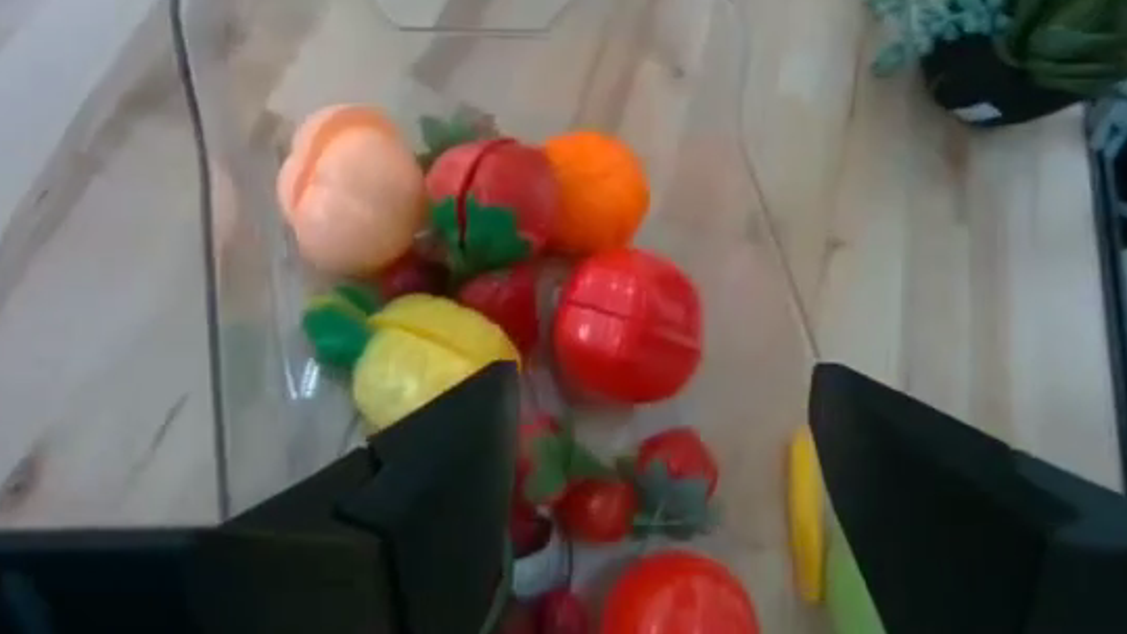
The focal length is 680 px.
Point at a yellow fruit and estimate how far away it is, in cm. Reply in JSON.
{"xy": [423, 354], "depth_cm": 20.9}
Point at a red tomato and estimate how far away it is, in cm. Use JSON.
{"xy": [626, 325], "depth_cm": 22.6}
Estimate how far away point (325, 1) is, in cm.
30.5
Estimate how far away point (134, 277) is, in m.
0.23
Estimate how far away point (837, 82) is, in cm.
39.5
